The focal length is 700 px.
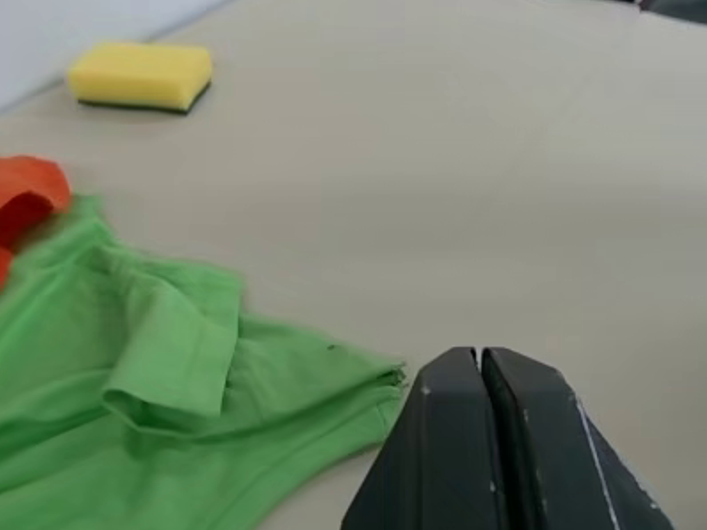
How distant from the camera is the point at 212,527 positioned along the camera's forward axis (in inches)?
11.30

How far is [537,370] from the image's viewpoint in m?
0.079

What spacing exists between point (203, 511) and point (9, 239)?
22.2cm

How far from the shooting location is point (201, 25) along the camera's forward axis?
767 mm

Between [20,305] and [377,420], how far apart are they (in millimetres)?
203

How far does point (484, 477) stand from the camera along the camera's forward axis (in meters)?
0.064

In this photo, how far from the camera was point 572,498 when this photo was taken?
2.36 inches

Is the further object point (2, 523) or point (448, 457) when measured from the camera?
point (2, 523)

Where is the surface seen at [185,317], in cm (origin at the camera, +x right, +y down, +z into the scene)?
(-8.4, 2.7, 36.5)

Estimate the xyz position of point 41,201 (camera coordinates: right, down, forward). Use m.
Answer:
(-0.181, -0.036, 0.434)

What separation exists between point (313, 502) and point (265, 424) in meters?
0.045

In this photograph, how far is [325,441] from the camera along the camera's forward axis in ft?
1.052

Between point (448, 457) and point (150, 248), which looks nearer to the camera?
point (448, 457)

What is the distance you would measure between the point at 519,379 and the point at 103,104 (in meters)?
0.593

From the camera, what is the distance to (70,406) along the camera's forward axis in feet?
1.116

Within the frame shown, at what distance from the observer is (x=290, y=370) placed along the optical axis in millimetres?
347

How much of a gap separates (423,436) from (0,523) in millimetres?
286

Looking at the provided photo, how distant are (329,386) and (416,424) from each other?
0.897 ft

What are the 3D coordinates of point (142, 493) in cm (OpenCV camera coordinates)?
(-9.0, 9.8, 30.2)

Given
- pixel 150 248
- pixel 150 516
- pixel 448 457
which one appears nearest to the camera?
pixel 448 457

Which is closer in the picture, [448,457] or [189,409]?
[448,457]

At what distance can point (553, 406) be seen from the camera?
2.80 inches

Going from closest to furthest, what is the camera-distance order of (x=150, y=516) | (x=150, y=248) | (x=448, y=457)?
(x=448, y=457)
(x=150, y=516)
(x=150, y=248)
